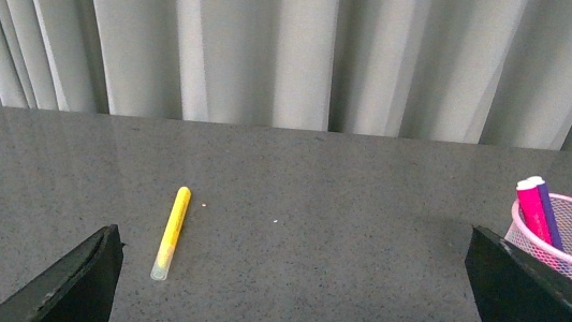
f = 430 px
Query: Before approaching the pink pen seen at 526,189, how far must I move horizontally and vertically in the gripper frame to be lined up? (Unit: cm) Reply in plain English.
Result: The alignment correction needed for the pink pen seen at 526,189 in gripper coordinates is 22.8 cm to the right and 13.9 cm down.
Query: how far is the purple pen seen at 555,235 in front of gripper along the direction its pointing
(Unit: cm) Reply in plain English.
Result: The remaining forward travel before the fingers are even with the purple pen seen at 555,235 is 20.7 cm.
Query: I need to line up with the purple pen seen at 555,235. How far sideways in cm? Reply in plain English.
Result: Lining my fingers up with the purple pen seen at 555,235 takes a sideways move of 25.7 cm to the right.
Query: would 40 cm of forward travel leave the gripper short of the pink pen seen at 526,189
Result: no
